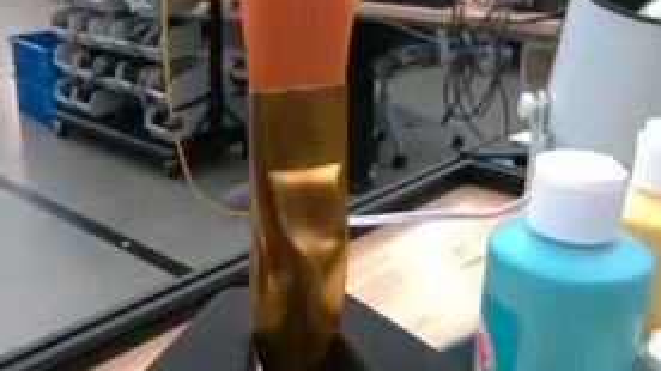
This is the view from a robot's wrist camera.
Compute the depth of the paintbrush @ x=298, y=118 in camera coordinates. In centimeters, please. 8.7
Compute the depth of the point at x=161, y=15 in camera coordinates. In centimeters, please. 266.0
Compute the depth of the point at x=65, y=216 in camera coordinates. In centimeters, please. 263.9
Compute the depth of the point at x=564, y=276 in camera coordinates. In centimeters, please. 24.2
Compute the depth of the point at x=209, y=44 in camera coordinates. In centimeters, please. 304.5
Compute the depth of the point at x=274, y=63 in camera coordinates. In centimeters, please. 8.5
